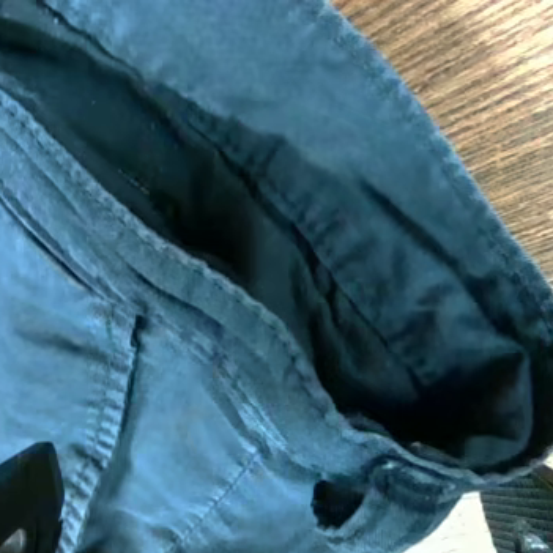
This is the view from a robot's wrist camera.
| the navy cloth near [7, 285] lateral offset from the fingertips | left: 7.0 centimetres |
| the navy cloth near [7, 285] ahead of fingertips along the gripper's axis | 4.4 centimetres |
